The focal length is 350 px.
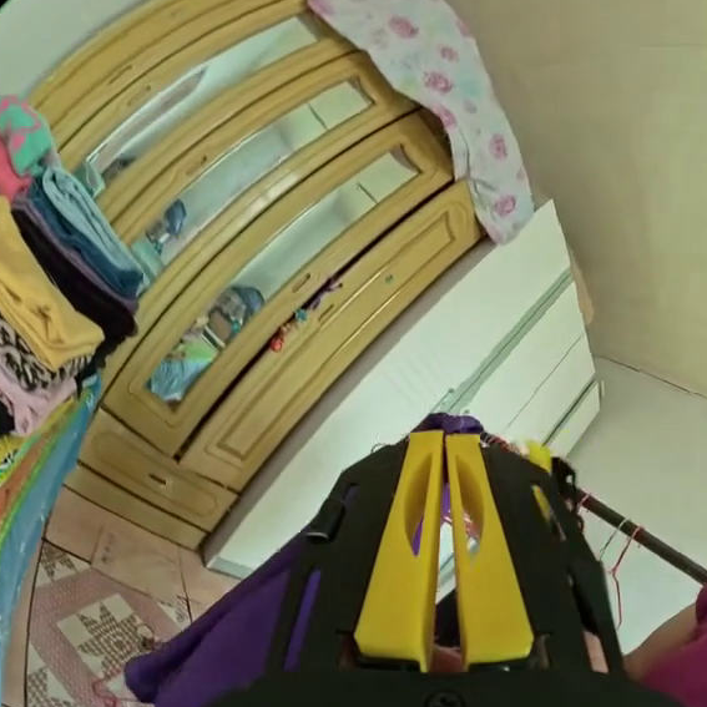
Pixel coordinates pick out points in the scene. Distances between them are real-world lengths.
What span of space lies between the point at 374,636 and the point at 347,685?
1.4cm

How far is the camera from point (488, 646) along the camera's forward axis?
0.152 feet

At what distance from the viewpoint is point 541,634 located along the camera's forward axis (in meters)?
0.04

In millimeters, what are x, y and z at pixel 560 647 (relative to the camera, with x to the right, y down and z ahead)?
(36, 54, 41)

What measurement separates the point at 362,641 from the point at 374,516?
3.4 centimetres

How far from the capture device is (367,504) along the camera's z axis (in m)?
0.09

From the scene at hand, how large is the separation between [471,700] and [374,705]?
16mm

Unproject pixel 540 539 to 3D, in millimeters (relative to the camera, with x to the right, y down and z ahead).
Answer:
(44, 43, 66)

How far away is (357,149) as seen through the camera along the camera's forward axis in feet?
6.05

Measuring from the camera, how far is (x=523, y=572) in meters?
0.06

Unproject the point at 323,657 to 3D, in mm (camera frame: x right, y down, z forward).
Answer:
(-9, 56, 50)

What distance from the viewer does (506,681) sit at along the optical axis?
3.5cm

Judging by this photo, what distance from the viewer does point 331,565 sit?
0.233 feet

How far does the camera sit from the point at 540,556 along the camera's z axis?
0.203ft

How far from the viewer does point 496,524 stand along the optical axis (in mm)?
74

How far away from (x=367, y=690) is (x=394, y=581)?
0.03m
